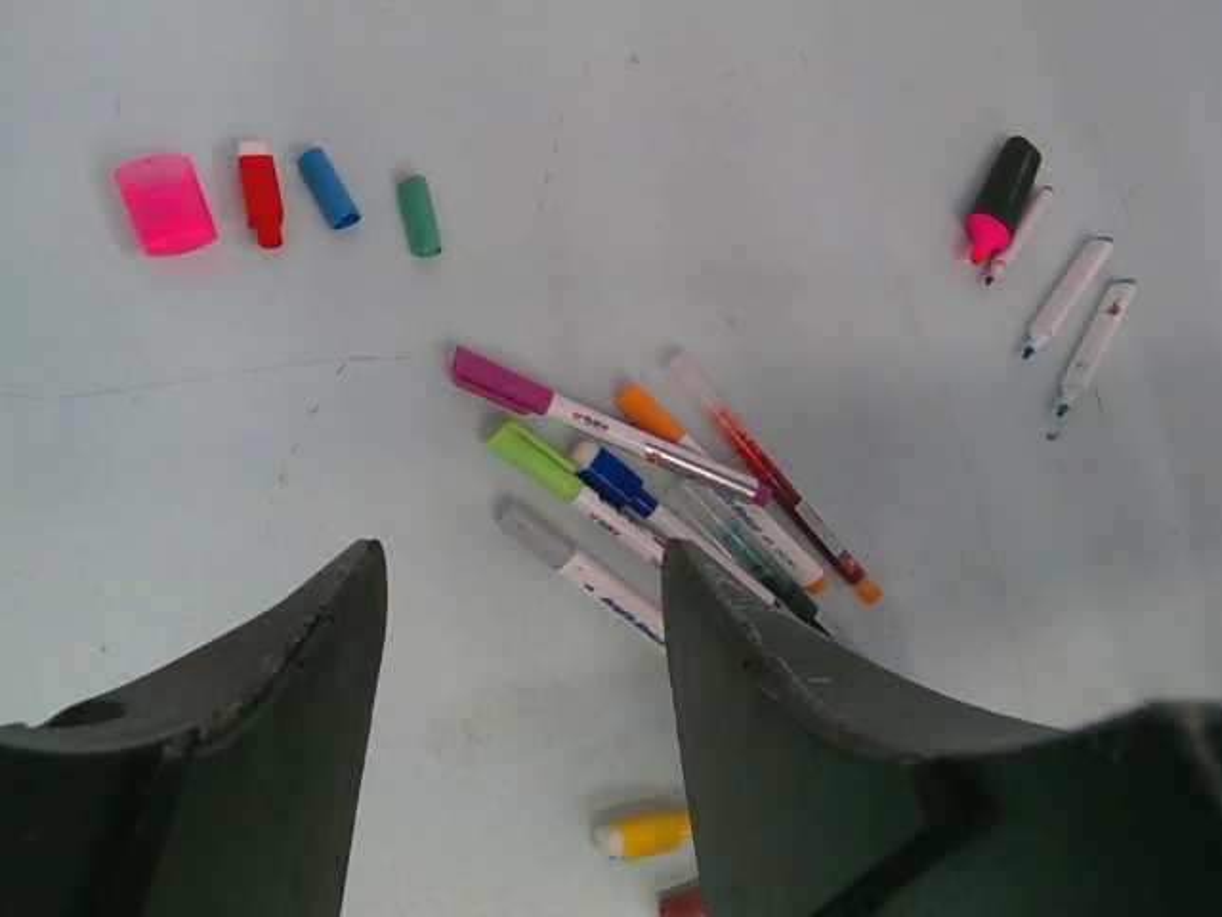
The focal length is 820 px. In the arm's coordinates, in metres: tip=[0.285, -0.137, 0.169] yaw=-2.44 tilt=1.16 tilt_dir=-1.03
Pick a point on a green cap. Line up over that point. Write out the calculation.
Green cap: pixel (512, 444)
Where the gripper would land: (379, 615)
Error right in the picture ~ 0.046 m
Error up in the picture ~ 0.064 m
Picture right, in the arm's axes = (cos(yaw), sin(yaw)) = (cos(-2.44), sin(-2.44)) = (-0.764, -0.645)
Picture up, in the arm's axes = (-sin(yaw), cos(yaw)) = (0.645, -0.764)
Move = error right * picture right + error up * picture up = 0.046 * (-0.764, -0.645) + 0.064 * (0.645, -0.764) = (0.006, -0.079) m
New position = tip + move = (0.285, -0.137) + (0.006, -0.079) = (0.291, -0.216) m
Distance to move = sqrt(0.006**2 + (-0.079)**2) = 0.079 m
Lined up before the move (within 0.02 m)? 0.079 >= 0.02, so no
